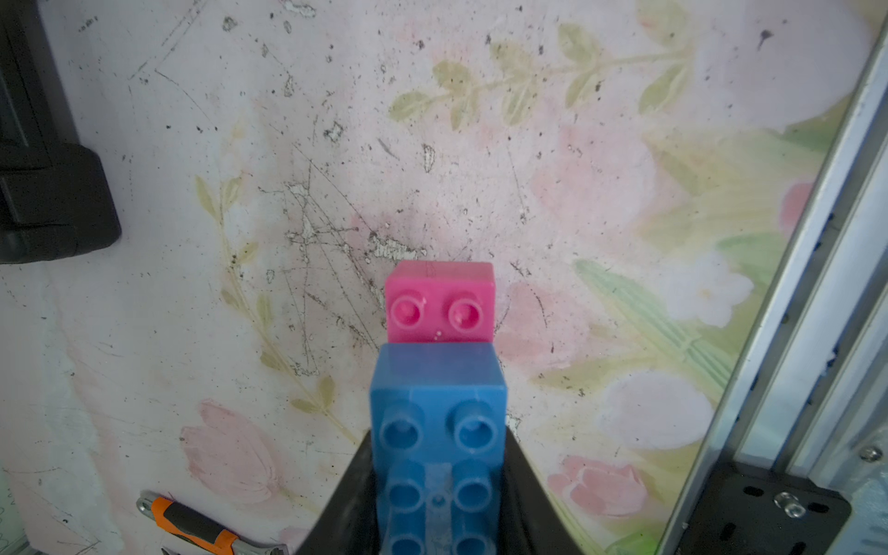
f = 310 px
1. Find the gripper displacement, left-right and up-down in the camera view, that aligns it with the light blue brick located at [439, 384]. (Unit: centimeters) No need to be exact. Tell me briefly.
0 cm to the right and 3 cm up, roughly.
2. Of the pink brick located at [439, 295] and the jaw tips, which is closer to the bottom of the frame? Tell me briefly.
The jaw tips are closer to the bottom edge than the pink brick located at [439, 295].
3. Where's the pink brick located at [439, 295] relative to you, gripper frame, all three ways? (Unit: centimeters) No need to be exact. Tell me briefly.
It's 0 cm to the right, 4 cm up and 1 cm forward.
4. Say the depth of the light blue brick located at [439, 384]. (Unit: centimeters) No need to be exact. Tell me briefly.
Somewhere near 7 cm.
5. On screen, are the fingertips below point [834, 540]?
No.
